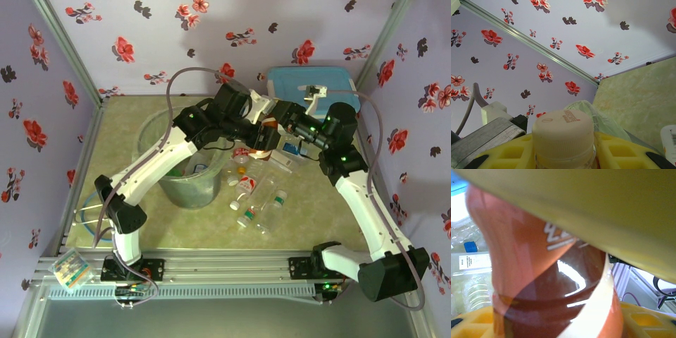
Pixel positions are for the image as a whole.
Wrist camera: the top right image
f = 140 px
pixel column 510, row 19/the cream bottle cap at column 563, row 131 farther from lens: pixel column 510, row 19
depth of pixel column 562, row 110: 8.8 centimeters
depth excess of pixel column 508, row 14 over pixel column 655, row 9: 31.3 centimeters
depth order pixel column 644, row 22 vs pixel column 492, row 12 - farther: pixel column 492, row 12
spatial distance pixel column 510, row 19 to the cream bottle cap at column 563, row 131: 84.9 centimeters
